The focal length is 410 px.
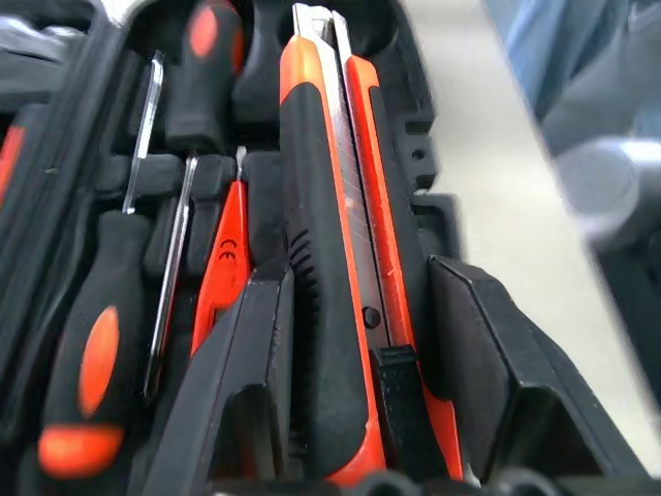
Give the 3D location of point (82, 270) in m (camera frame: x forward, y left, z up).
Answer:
(0.140, 0.086, -0.007)

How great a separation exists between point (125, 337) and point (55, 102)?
0.365 ft

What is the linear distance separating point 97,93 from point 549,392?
0.627 feet

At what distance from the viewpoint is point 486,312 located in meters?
0.07

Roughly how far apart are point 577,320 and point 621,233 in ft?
0.68

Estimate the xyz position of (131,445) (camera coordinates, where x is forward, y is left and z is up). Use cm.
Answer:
(12.2, 6.0, -5.9)

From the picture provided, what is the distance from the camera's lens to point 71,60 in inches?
7.22

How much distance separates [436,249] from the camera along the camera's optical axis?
0.454ft

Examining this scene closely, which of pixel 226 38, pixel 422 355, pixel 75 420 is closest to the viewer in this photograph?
pixel 422 355

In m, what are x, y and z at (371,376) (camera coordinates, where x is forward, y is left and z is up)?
(0.080, -0.008, -0.025)

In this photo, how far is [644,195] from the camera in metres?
0.29

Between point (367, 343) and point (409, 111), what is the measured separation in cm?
11.5

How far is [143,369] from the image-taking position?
0.424 feet

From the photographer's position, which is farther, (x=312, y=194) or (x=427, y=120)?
(x=427, y=120)

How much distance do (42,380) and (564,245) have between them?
18.9 centimetres

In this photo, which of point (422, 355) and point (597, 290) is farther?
point (597, 290)

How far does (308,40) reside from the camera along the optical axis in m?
0.13

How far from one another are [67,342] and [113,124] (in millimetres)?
94

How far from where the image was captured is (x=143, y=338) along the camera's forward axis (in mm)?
132

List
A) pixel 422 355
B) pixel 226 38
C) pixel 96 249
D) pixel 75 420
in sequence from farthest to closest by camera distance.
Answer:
pixel 226 38
pixel 96 249
pixel 75 420
pixel 422 355

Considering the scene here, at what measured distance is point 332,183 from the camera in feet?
0.34

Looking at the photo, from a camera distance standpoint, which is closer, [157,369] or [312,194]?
[312,194]

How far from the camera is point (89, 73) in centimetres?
17.5
